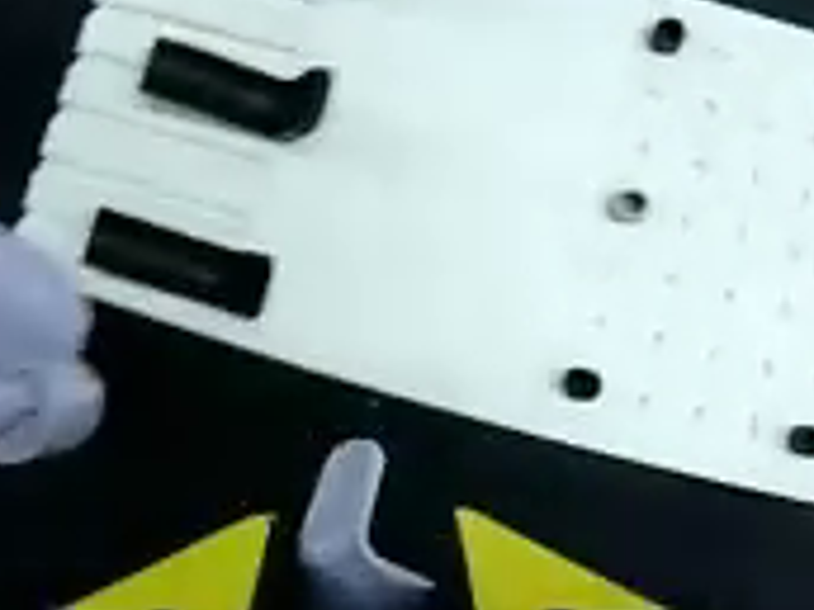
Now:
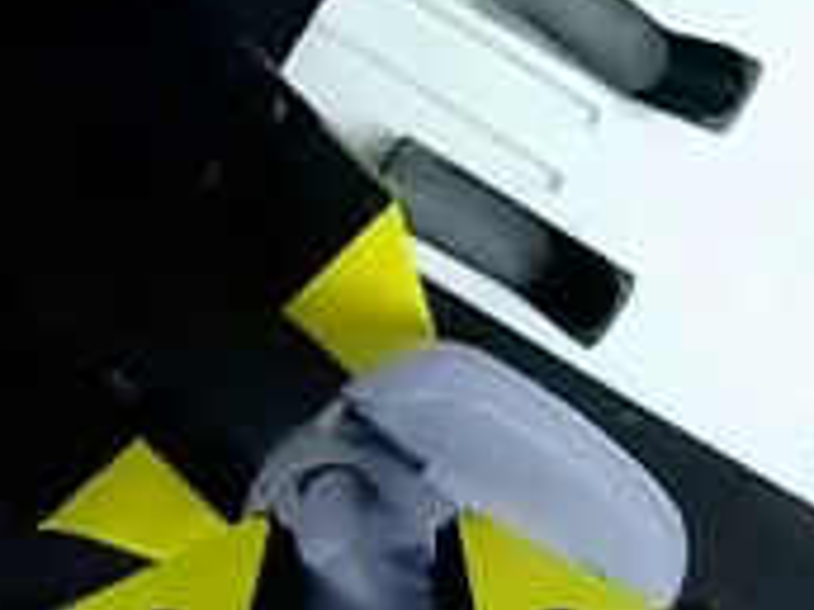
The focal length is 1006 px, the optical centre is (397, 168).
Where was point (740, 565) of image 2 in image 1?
[514, 515]
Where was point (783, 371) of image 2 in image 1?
[477, 324]
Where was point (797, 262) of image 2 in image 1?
[463, 231]
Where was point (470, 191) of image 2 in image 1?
[161, 238]
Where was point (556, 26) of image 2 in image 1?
[205, 102]
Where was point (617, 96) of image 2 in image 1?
[270, 142]
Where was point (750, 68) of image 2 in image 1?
[326, 78]
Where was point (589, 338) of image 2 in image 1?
[246, 311]
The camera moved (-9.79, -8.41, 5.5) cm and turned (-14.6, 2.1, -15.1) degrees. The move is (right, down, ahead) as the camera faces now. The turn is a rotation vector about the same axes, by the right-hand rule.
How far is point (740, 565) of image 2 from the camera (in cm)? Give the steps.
Same point in image 1: (514, 515)
Lens distortion: too large to triangulate
Depth by eye ≈ 27.4 cm
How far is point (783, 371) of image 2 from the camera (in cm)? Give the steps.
Same point in image 1: (477, 324)
Lens distortion: too large to triangulate
Depth by eye ≈ 26.7 cm
